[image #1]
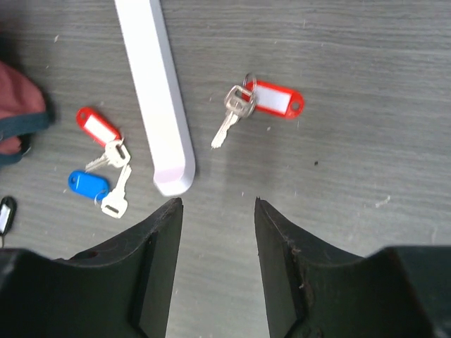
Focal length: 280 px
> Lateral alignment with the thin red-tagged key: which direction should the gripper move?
left
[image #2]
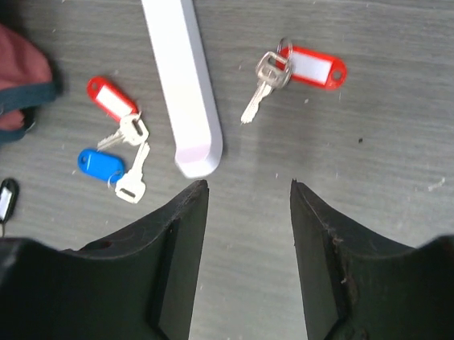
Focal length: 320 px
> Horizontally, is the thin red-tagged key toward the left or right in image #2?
left
